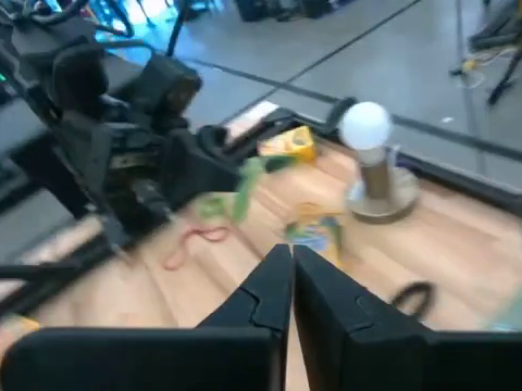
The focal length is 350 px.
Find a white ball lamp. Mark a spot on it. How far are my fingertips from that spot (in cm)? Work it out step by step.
Where the fingertips would meet: pixel (296, 258), depth ≈ 10.9 cm
White ball lamp: pixel (382, 193), depth ≈ 47.0 cm
Forward = object depth - fingertip depth = 47.0 - 10.9 = 36.1 cm
Right of the fingertips ≈ 15.0 cm
Down from the fingertips ≈ -2.4 cm
Total distance = √(forward² + right² + down²) = √(36.1² + 15.0² + (-2.4)²) = 39.2 cm
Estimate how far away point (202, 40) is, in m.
5.11
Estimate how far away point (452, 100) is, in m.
2.04
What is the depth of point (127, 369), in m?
0.04
